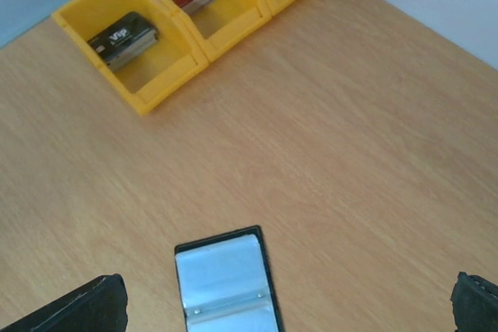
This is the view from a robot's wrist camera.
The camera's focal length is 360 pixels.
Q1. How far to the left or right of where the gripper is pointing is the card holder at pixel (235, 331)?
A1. Roughly 5.7 cm to the left for the card holder at pixel (235, 331).

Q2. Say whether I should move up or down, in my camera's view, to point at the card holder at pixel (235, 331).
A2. Down, toward the card holder at pixel (235, 331).

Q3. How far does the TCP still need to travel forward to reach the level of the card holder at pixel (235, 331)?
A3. About 19.7 cm, forward only.

